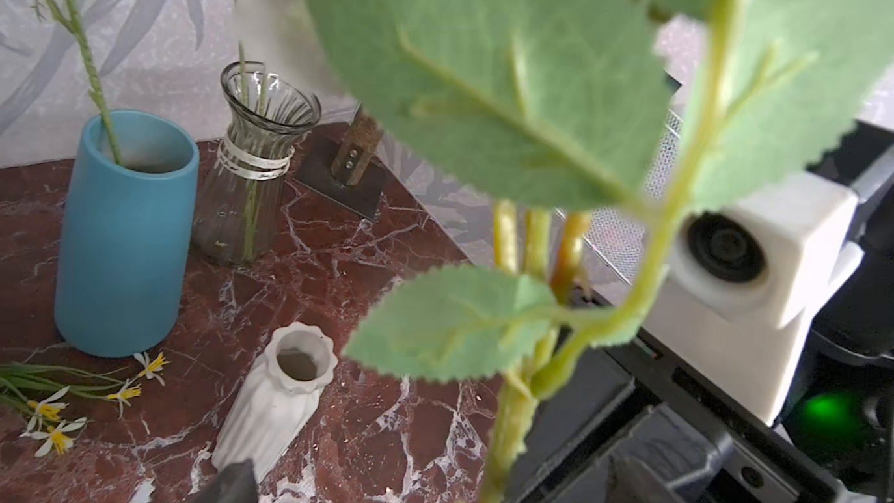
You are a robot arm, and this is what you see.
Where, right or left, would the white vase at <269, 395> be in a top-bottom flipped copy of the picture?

Left.

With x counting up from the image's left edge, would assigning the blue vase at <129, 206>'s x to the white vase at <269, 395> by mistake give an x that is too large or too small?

Too small.

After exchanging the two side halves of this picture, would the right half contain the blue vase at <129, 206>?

Yes.

